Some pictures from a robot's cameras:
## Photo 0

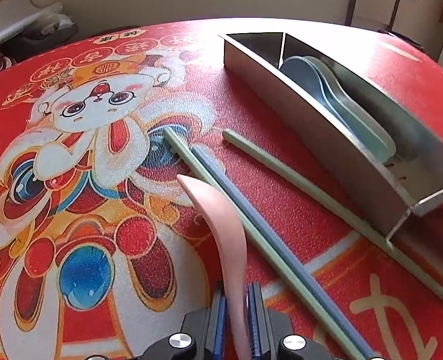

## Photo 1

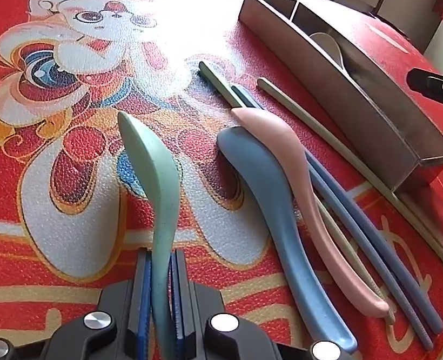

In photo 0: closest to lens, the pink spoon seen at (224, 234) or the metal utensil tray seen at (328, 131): the pink spoon
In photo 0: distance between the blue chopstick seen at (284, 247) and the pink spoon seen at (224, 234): 3.5 cm
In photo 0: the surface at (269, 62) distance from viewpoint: 33.1 cm
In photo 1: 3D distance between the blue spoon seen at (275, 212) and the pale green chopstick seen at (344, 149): 10.3 cm
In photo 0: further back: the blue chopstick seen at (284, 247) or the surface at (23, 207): the surface at (23, 207)
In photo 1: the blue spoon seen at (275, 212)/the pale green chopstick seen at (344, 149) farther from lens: the pale green chopstick
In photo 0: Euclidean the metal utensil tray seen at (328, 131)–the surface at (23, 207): 22.0 cm
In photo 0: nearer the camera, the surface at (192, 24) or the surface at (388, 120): the surface at (388, 120)
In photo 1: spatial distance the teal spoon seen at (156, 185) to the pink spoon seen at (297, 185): 8.1 cm
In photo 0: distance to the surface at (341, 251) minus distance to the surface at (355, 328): 3.2 cm
